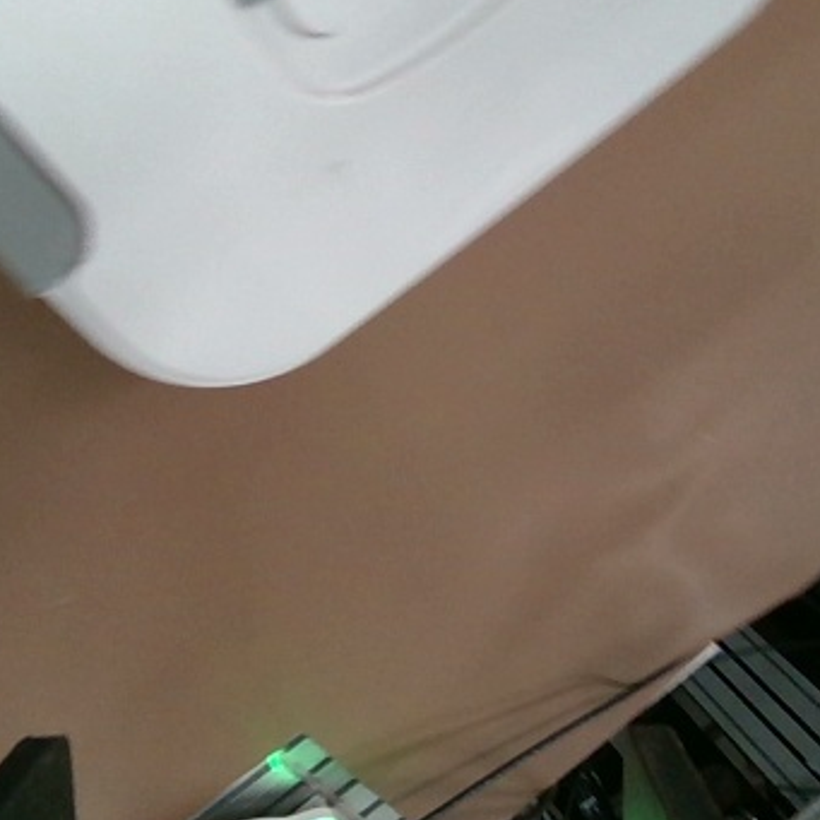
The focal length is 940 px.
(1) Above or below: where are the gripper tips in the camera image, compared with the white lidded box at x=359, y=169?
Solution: The gripper tips appear below the white lidded box at x=359, y=169 in the camera image.
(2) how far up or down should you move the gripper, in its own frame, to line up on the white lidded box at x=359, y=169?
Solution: You'd move 0.127 m up.
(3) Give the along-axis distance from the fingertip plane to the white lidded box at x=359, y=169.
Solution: About 0.175 m along the axis.
